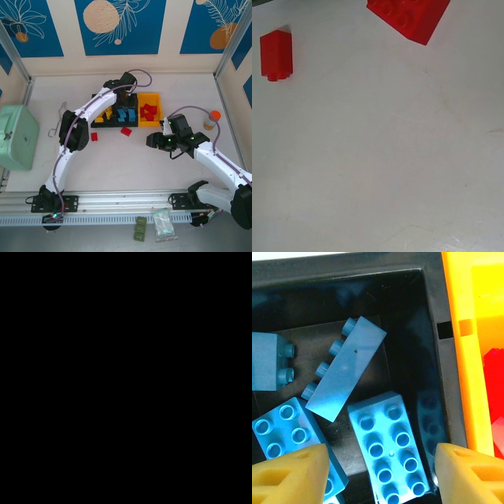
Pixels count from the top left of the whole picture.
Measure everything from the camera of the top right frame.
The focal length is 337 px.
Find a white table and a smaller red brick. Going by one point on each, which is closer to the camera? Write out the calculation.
White table: pixel (502, 158), depth ≈ 19.5 cm
Smaller red brick: pixel (275, 54), depth ≈ 31.3 cm
Comparison: 19.5 < 31.3
Answer: white table
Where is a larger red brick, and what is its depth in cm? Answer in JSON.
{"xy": [408, 4], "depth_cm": 20.7}
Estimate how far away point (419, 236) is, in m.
0.24
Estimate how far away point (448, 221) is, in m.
0.22
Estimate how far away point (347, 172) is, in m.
0.28
